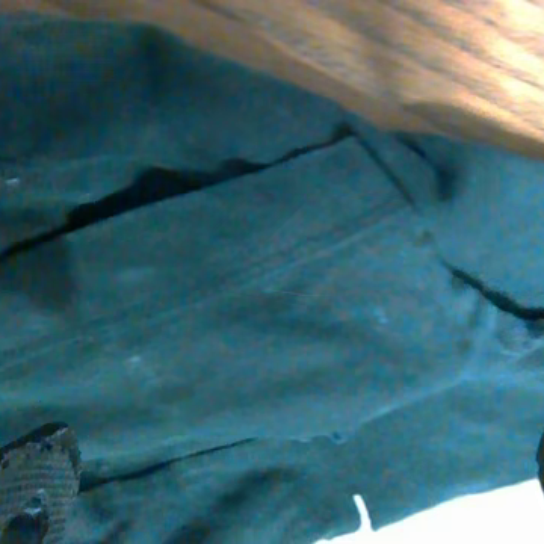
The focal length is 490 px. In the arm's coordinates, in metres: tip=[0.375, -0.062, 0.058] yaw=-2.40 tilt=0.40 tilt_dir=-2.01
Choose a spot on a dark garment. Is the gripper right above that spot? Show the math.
Dark garment: at (309, 302)
Going straight down, the gripper lands at: (248, 349)
Offset right in the image: about 0.018 m
Offset up in the image: about 0.011 m
Image right, in the arm's axes = (cos(yaw), sin(yaw)) = (cos(-2.40), sin(-2.40)) = (-0.737, -0.675)
Image up, in the arm's axes = (-sin(yaw), cos(yaw)) = (0.675, -0.737)
Move = offset right * image right + offset up * image up = 0.018 * (-0.737, -0.675) + 0.011 * (0.675, -0.737) = (-0.006, -0.020) m
Goal = tip + move = (0.375, -0.062) + (-0.006, -0.020) = (0.369, -0.082) m
Distance to move = sqrt((-0.006)^2 + (-0.020)^2) = 0.021 m
Lined up (within 0.02 m)? 0.021 >= 0.02, so no
